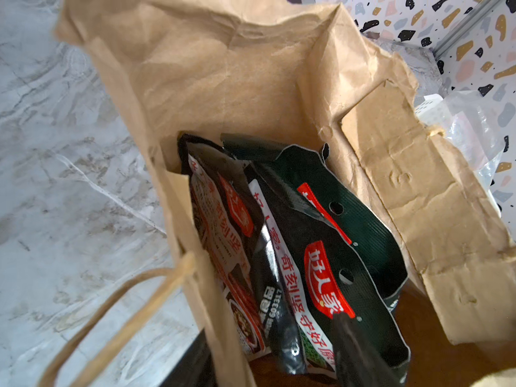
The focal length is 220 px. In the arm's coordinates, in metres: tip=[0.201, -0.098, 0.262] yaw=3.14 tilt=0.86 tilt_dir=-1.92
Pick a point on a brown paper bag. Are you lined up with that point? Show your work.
Brown paper bag: at (273, 70)
Spot straight below the gripper: (220, 293)
Gap right in the image ≈ -0.002 m
Gap up in the image ≈ 0.143 m
Image right, in the arm's axes = (cos(yaw), sin(yaw)) = (cos(3.14), sin(3.14)) = (-1.000, 0.002)
Image up, in the arm's axes = (-sin(yaw), cos(yaw)) = (-0.002, -1.000)
Move = gap right * image right + gap up * image up = -0.002 * (-1.000, 0.002) + 0.143 * (-0.002, -1.000) = (0.002, -0.143) m
Goal = tip + move = (0.201, -0.098) + (0.002, -0.143) = (0.203, -0.241) m
Distance to move = sqrt(0.002^2 + (-0.143)^2) = 0.143 m
Lined up (within 0.02 m)? 0.143 >= 0.02, so no
